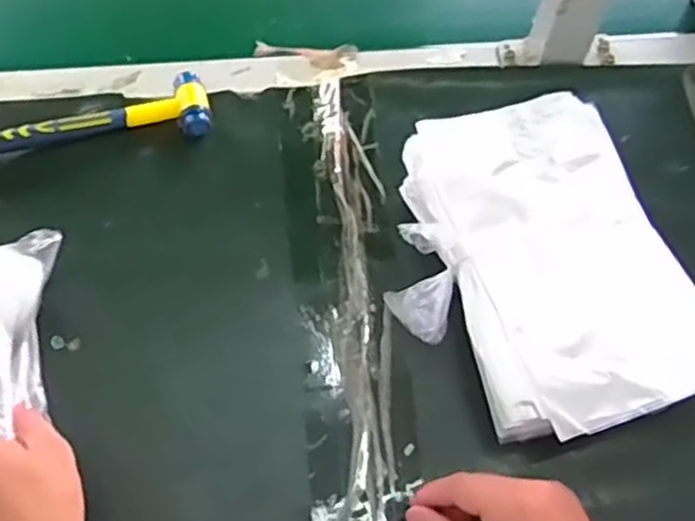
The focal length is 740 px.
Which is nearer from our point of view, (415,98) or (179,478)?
(179,478)

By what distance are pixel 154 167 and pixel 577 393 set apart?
0.360 meters

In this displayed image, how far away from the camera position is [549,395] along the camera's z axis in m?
0.475

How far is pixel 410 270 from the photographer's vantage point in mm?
558

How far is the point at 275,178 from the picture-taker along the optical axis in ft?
1.970

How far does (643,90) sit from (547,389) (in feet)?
1.032

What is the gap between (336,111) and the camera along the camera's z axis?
623 mm

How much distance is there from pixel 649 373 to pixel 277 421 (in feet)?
0.817

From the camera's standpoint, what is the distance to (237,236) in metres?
0.575

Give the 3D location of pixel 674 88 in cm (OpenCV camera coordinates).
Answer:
(28.1, -14.8, 66.2)

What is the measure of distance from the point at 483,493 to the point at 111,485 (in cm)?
24.6

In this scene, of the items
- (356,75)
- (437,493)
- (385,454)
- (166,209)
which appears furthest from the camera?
(356,75)

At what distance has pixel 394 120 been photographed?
61.2cm

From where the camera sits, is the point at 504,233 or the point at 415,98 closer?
the point at 504,233

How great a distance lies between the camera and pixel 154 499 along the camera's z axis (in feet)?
1.592

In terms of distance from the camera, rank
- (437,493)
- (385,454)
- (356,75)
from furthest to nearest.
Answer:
(356,75) > (385,454) > (437,493)

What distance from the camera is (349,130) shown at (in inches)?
24.09

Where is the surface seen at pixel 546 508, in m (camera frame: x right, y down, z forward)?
(0.113, 0.141, 0.423)

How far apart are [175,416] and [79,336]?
0.096 metres

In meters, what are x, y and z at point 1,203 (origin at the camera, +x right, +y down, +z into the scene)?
(-0.280, -0.047, 0.580)

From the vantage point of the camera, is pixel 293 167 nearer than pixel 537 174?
No

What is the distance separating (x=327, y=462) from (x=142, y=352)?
0.159 meters

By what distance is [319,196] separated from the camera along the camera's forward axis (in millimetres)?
593
